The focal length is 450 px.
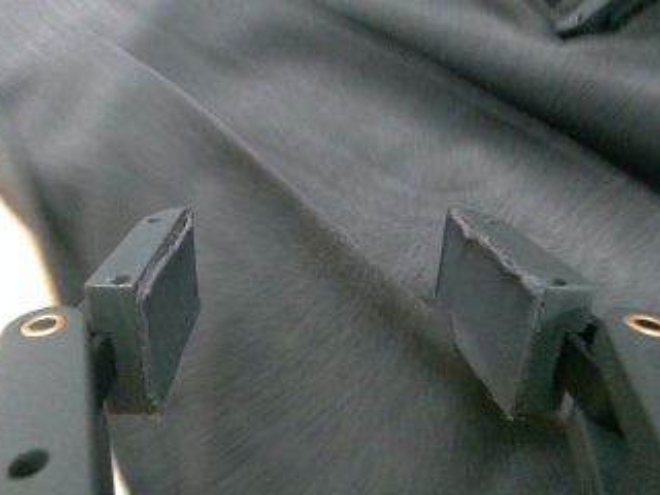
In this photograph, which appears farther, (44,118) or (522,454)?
(44,118)

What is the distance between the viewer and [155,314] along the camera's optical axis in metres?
0.08

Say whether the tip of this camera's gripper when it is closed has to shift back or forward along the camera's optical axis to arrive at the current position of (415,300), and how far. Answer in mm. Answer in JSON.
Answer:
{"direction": "forward", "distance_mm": 58}

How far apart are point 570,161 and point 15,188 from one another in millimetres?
239

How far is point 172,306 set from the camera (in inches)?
3.49

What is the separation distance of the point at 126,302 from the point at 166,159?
13.7 centimetres

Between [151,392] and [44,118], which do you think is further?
[44,118]

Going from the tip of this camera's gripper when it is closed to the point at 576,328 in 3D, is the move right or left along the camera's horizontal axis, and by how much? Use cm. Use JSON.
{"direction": "right", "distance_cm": 4.7}

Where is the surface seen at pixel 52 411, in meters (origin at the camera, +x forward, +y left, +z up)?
(0.053, 0.035, -0.021)

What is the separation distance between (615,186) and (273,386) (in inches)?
6.24

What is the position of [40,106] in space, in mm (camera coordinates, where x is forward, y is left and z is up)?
(206, 141, 69)

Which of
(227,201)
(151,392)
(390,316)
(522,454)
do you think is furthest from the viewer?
(227,201)

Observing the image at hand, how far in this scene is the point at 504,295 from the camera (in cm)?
8.9

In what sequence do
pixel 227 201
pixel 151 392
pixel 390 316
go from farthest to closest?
pixel 227 201 > pixel 390 316 > pixel 151 392

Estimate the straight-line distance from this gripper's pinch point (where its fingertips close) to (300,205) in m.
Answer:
0.08

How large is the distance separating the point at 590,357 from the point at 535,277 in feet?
0.05

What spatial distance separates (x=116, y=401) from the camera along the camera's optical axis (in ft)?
0.25

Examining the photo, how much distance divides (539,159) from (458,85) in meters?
0.05

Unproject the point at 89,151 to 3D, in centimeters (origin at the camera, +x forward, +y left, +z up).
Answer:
(19.0, 10.7, 4.3)

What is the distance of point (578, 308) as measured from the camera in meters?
0.08

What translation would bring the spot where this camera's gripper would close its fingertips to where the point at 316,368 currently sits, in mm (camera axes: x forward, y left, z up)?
(47, 0, -46)

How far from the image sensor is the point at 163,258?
86mm

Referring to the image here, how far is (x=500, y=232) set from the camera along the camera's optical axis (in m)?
0.10

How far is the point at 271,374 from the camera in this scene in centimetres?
15.1

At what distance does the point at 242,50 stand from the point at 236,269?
0.13m

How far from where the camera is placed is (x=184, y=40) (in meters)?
0.23

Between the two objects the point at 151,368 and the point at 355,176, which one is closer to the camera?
the point at 151,368
